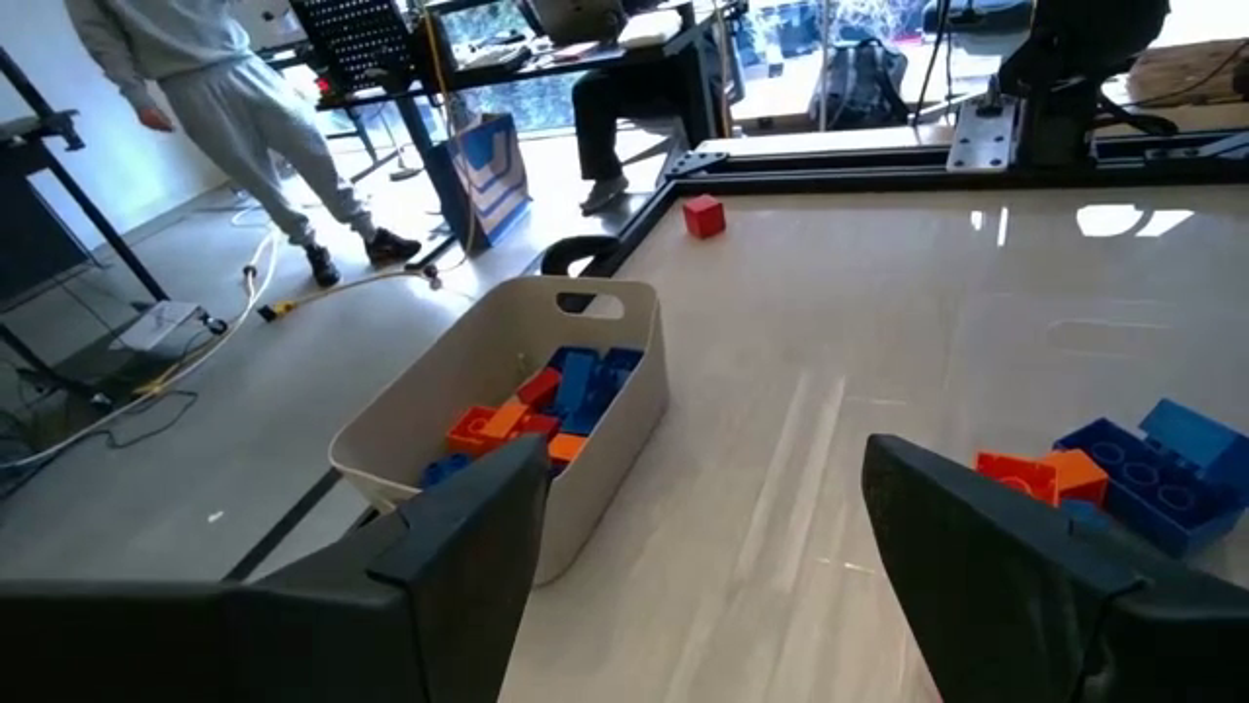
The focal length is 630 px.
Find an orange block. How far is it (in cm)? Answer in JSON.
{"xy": [1082, 479], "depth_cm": 27.8}
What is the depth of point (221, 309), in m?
3.063
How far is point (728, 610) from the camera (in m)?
0.313
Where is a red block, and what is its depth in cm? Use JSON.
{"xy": [705, 207], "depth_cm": 61.8}
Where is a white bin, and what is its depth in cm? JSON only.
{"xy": [510, 332], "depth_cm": 48.1}
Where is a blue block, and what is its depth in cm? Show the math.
Location: (1181, 510)
Edges: (1123, 521), (1162, 453)
Span in pixels = sqrt((1162 - 1123)**2 + (521 - 453)**2) = 78 px
Real span ~ 3.5 cm
Depth = focal length * real span / span in pixels = 630 * 3.5 / 78 = 28.3 cm
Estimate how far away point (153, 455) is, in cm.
220.2
